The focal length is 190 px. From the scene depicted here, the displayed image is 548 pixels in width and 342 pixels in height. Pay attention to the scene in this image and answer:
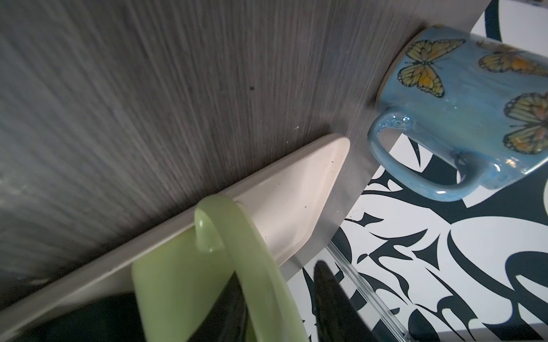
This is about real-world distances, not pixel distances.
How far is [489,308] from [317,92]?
0.629m

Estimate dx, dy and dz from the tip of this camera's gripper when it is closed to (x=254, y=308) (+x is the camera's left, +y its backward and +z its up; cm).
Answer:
(0.8, 2.8, 0.4)

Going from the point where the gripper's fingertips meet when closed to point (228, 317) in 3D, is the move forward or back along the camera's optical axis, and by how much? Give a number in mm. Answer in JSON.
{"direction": "back", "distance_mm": 33}

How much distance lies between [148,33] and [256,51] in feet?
0.134

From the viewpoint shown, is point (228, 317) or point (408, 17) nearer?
point (228, 317)

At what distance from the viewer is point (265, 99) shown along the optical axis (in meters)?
0.106

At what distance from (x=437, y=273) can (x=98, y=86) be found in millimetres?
695

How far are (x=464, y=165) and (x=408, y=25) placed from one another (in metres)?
0.109

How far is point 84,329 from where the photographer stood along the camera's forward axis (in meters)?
0.106

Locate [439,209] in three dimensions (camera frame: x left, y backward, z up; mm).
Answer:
(-348, -423, -96)

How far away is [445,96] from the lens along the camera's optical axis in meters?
0.143

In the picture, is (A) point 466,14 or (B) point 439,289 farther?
(B) point 439,289

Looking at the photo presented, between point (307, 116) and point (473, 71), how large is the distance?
0.389 feet

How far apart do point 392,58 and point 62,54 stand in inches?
7.88

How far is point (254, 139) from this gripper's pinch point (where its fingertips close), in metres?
0.072

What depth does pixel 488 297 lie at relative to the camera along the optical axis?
0.415 meters

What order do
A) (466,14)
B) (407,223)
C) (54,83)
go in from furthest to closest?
(407,223) → (466,14) → (54,83)

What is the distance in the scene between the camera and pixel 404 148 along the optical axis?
422 millimetres

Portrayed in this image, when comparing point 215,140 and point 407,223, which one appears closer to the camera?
point 215,140

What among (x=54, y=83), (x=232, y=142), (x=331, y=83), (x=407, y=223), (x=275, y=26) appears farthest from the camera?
(x=407, y=223)

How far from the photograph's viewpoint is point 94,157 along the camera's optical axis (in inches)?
2.83

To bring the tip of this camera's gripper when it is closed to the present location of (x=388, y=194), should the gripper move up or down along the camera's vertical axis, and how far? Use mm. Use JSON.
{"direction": "down", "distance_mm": 26}

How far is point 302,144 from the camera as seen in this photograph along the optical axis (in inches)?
6.41

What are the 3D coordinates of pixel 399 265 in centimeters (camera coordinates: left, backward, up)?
(-36.2, -58.9, -29.5)

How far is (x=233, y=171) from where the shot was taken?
0.128m

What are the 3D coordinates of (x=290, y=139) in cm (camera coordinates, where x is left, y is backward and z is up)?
(-0.7, -14.6, 1.7)

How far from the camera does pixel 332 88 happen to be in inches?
5.48
